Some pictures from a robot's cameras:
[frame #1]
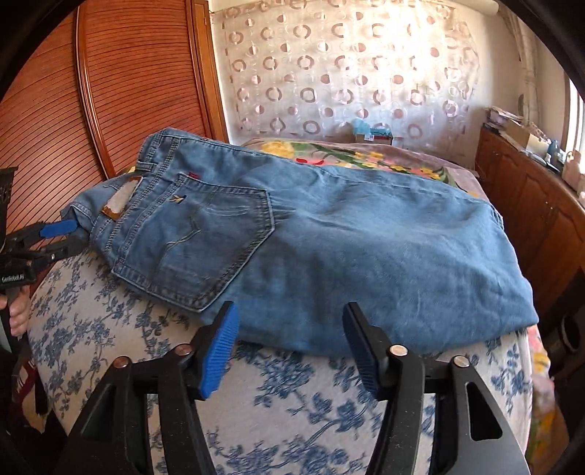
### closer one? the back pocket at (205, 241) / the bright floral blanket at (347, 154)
the back pocket

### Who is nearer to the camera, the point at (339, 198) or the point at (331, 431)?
the point at (331, 431)

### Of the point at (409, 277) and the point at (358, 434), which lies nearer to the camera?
the point at (358, 434)

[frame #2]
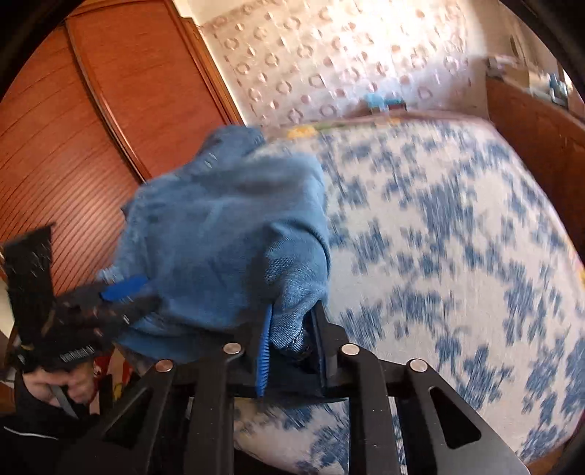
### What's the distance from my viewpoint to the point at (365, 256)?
~7.8in

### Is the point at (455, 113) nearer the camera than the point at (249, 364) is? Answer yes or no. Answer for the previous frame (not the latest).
no

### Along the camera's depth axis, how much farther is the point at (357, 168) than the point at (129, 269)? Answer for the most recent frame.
~3.1in

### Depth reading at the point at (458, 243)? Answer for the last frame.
~6.5in

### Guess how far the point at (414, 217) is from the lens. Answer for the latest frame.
~8.1in

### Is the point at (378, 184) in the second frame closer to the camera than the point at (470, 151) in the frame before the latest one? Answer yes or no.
yes

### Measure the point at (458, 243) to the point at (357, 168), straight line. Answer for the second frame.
~7.2in

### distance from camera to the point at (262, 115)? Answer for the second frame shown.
~78.1in

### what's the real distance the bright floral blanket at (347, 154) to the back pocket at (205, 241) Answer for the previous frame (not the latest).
~44.1in

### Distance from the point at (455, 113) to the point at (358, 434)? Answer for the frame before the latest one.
~81.1in

